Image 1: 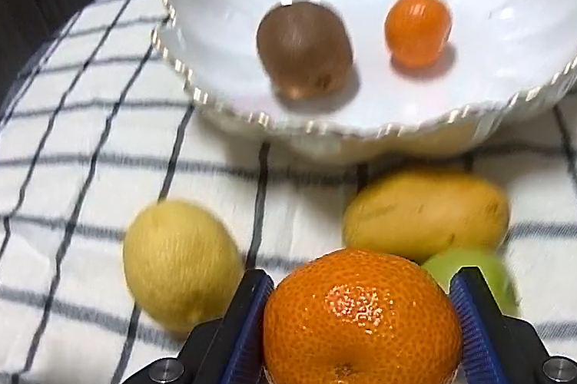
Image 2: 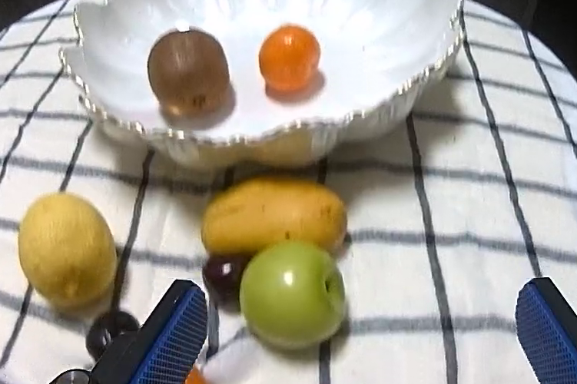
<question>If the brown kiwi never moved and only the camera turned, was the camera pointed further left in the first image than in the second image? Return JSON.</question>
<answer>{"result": "yes"}</answer>
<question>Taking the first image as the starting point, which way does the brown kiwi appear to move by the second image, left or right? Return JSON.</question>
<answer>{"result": "left"}</answer>
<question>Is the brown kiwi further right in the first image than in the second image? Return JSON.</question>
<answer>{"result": "yes"}</answer>
